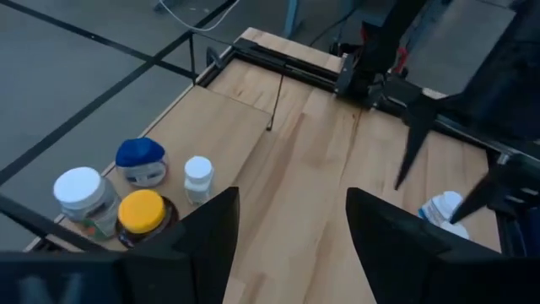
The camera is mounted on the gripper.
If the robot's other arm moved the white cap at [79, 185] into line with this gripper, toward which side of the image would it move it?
Right.
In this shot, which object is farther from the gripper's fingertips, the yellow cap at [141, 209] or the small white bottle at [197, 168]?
The small white bottle.
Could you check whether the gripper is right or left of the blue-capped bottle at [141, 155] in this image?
Right.
